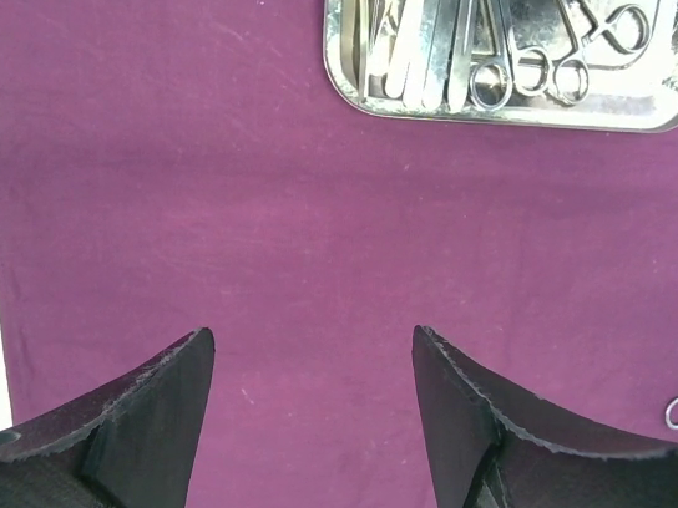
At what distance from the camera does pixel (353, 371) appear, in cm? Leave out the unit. 31.3
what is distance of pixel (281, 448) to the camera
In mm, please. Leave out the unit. 316
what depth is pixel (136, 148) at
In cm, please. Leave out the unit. 25.4
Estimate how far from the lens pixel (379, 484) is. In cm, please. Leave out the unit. 33.8
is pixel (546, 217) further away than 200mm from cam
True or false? true
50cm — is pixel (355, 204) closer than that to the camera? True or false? true
